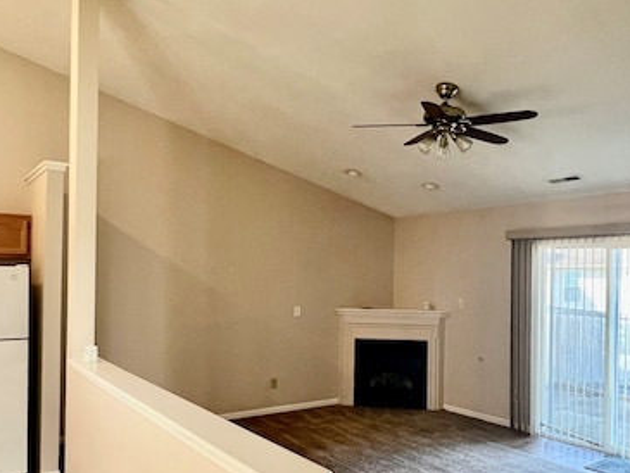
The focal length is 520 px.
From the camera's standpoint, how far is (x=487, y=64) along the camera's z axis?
126 inches

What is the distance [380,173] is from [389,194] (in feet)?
2.16

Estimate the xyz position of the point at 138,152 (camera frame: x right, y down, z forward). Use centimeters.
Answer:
(-174, -81, 530)

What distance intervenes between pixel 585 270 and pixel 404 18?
323cm

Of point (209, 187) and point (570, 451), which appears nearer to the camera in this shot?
point (570, 451)

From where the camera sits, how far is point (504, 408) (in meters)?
5.47

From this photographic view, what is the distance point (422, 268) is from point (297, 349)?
1.90 meters

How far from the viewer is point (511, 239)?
18.0 feet

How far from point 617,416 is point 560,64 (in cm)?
326

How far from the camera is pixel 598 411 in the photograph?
15.4 feet

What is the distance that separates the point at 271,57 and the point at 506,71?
157 centimetres

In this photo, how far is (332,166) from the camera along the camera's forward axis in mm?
5667

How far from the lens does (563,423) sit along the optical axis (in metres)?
4.96

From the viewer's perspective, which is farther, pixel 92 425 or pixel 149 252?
pixel 149 252

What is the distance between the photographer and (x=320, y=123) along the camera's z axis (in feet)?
15.3

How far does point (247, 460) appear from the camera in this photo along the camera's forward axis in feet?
4.96

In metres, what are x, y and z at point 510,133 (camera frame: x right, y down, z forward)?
(1.49, -0.77, 4.04)

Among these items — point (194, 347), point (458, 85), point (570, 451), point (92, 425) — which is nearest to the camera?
point (92, 425)

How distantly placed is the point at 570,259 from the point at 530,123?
6.26 feet

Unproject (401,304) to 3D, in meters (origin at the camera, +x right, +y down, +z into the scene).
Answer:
(1.16, 0.93, 6.96)

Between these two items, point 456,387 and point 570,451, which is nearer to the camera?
point 570,451

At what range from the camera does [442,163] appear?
4.98 metres

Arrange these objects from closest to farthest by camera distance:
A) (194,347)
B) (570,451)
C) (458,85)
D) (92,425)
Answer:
(92,425) → (458,85) → (570,451) → (194,347)
